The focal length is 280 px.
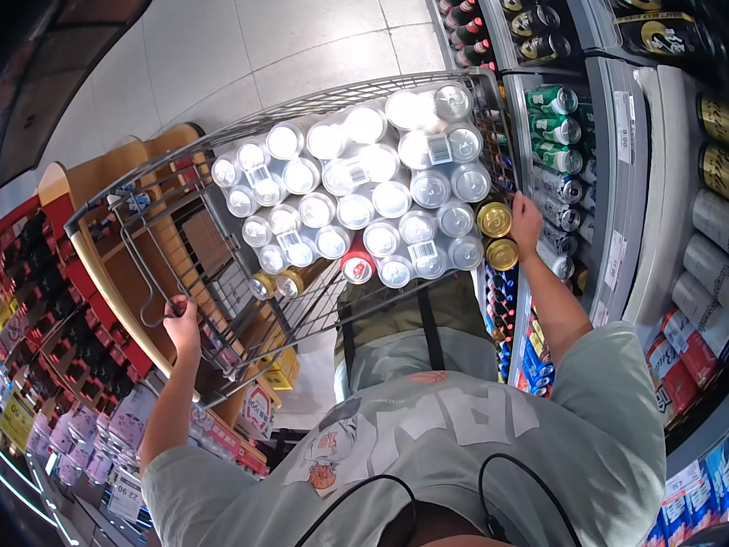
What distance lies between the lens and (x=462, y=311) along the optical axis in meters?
0.61

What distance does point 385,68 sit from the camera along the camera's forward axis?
2.993 ft

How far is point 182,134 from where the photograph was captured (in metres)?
0.94

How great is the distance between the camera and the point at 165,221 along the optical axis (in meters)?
0.85

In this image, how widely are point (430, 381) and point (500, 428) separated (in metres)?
0.17

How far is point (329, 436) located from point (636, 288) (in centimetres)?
56.6

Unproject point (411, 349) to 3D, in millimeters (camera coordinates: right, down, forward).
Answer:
(98, 158, 559)

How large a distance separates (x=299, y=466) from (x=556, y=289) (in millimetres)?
433

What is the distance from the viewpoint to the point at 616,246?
304 millimetres

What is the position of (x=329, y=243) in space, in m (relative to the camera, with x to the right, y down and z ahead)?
(-0.063, -0.054, 0.498)

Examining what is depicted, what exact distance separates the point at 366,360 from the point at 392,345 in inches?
2.65

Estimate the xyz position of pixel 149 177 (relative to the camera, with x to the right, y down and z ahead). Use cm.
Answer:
(-78.6, -35.4, 75.3)

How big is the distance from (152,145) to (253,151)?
3.408 feet

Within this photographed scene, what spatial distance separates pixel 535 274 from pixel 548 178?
26.6 centimetres

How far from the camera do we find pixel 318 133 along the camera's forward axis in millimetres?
388

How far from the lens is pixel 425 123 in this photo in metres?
0.35

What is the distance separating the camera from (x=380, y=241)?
18.84 inches

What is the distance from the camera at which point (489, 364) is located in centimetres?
51.8
